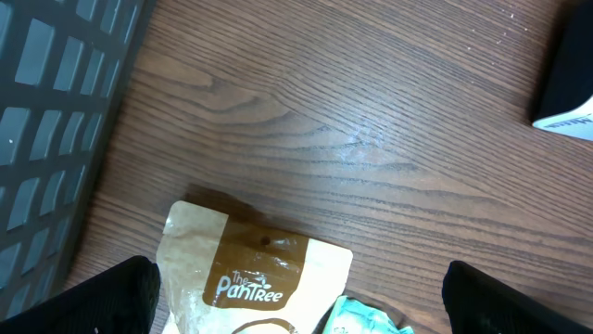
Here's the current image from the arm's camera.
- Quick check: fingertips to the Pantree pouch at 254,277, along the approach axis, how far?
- Estimated 9.7 centimetres.
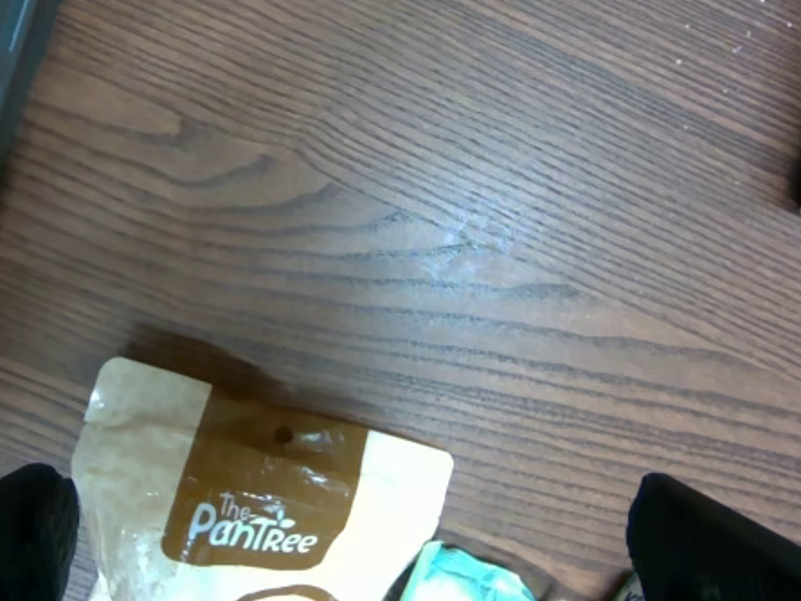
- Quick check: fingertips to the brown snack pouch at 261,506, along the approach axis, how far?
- Estimated 9.7 centimetres.
